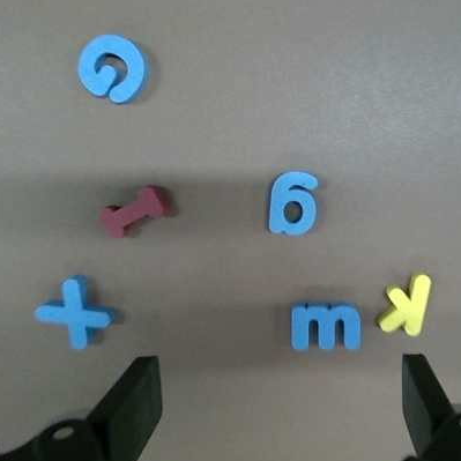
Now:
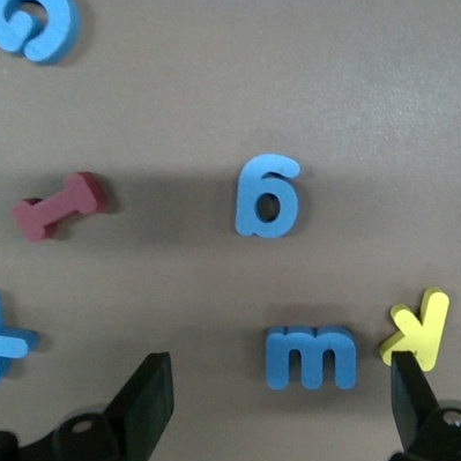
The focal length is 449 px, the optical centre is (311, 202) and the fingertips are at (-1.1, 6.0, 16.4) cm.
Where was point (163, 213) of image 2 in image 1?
[212, 216]
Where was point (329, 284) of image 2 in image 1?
[340, 270]
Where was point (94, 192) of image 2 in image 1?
[161, 201]
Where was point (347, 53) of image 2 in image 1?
[352, 94]
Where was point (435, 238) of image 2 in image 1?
[420, 234]
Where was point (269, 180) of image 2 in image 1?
[294, 191]
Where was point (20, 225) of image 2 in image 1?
[104, 227]
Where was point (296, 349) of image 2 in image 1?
[314, 319]
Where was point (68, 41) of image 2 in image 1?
[141, 86]
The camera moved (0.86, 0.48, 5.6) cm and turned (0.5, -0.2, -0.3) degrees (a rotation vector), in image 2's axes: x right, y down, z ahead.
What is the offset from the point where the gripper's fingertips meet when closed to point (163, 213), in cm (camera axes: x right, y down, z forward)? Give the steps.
In image 1: (212, 216)
Lens distortion: small
With the camera's turn undone = (212, 216) rotated by (-0.5, 0.2, 0.3) degrees = (214, 219)
Shift in x = 214 - 163 = 51 px
Pixels from centre = 214 - 311 = -97 px
Depth = (focal length · move right - pixels from centre · move ahead) / shift = (449 · 0.86 - (-97) · 5.6) / 51 = (386.14 - (-543.2)) / 51 = 929.34 / 51 = 18.2 cm
Right of the camera = (x - centre x) · depth / focal length = (163 - 311) · 18.2 / 449 = -6.0 cm
Down from the camera = (y - centre y) · depth / focal length = (213 - 202) · 18.2 / 449 = 0.4 cm
Offset = (right, down, depth) - fingertips = (-6.0, 0.4, 18.2) - (-1.1, 6.0, 16.4) = (-4.9, -5.6, 1.8) cm
Between the fingers? no
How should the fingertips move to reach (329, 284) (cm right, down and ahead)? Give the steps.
In image 1: (340, 270)
Lens distortion: small
With the camera's turn undone = (340, 270) rotated by (-0.5, 0.2, 0.3) degrees = (341, 274)
Shift in x = 341 - 329 = 12 px
Pixels from centre = 341 - 311 = 30 px
Depth = (focal length · move right - pixels from centre · move ahead) / shift = (449 · 0.86 - 30 · 5.6) / 12 = (386.14 - 168) / 12 = 218.14 / 12 = 18.2 cm
Right of the camera = (x - centre x) · depth / focal length = (329 - 311) · 18.2 / 449 = 0.7 cm
Down from the camera = (y - centre y) · depth / focal length = (284 - 202) · 18.2 / 449 = 3.3 cm
Offset = (right, down, depth) - fingertips = (0.7, 3.3, 18.2) - (-1.1, 6.0, 16.4) = (1.8, -2.7, 1.8) cm
Between the fingers? no
